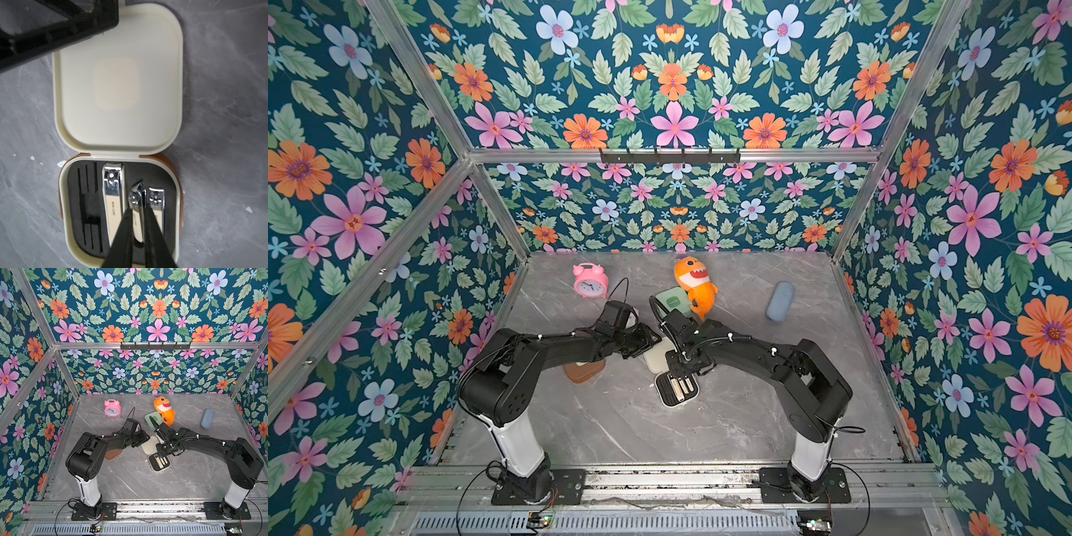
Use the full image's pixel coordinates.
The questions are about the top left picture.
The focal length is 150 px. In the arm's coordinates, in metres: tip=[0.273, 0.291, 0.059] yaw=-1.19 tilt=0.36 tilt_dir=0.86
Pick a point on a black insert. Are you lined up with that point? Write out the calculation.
Black insert: pixel (89, 204)
Where the gripper would land: (138, 190)
Offset right in the image ≈ -0.045 m
Offset up in the image ≈ -0.019 m
Image right, in the arm's axes = (cos(yaw), sin(yaw)) = (cos(-1.19), sin(-1.19)) = (0.372, -0.928)
Image up, in the arm's axes = (-sin(yaw), cos(yaw)) = (0.928, 0.372)
Move = offset right × image right + offset up × image up = -0.045 × (0.372, -0.928) + (-0.019) × (0.928, 0.372) = (-0.034, 0.035) m
Target = tip + move = (0.273, 0.291) + (-0.034, 0.035) = (0.239, 0.326) m
Length of the move = √((-0.034)² + 0.035²) = 0.049 m
Lined up (within 0.02 m)? 0.049 ≥ 0.02, so no
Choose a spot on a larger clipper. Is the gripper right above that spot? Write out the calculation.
Larger clipper: pixel (113, 192)
Where the gripper would land: (138, 190)
Offset right in the image ≈ -0.020 m
Offset up in the image ≈ -0.003 m
Image right, in the arm's axes = (cos(yaw), sin(yaw)) = (cos(-1.19), sin(-1.19)) = (0.372, -0.928)
Image up, in the arm's axes = (-sin(yaw), cos(yaw)) = (0.928, 0.372)
Move = offset right × image right + offset up × image up = -0.020 × (0.372, -0.928) + (-0.003) × (0.928, 0.372) = (-0.010, 0.017) m
Target = tip + move = (0.273, 0.291) + (-0.010, 0.017) = (0.263, 0.308) m
Length of the move = √((-0.010)² + 0.017²) = 0.01972 m
Lined up (within 0.02 m)? 0.01972 < 0.02, so yes
